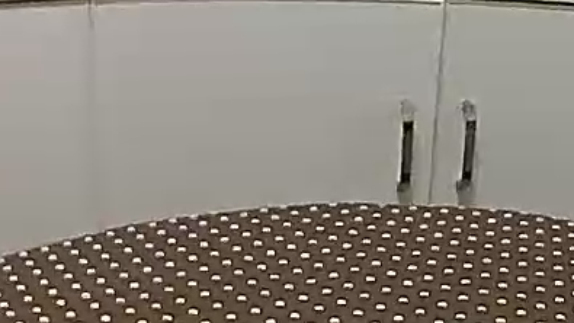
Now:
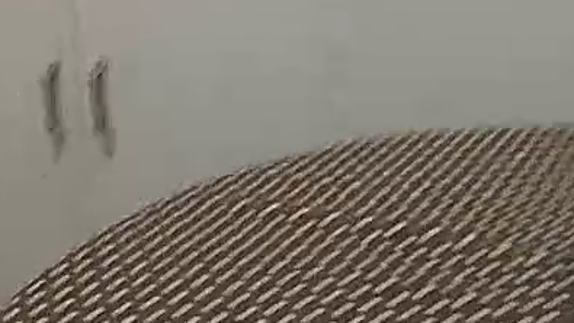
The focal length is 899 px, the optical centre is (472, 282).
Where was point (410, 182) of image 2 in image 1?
[94, 307]
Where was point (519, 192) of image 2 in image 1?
[226, 313]
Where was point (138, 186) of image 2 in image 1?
out of view
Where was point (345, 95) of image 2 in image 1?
[69, 148]
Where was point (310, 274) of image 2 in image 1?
out of view
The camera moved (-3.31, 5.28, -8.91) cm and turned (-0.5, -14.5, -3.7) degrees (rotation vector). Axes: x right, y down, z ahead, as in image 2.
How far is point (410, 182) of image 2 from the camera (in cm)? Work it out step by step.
Match in image 1: (94, 307)
Lens distortion: too large to triangulate
Depth ≈ 47.4 cm
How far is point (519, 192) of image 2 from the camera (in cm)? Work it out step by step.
Match in image 1: (226, 313)
Lens distortion: too large to triangulate
Depth ≈ 46.6 cm
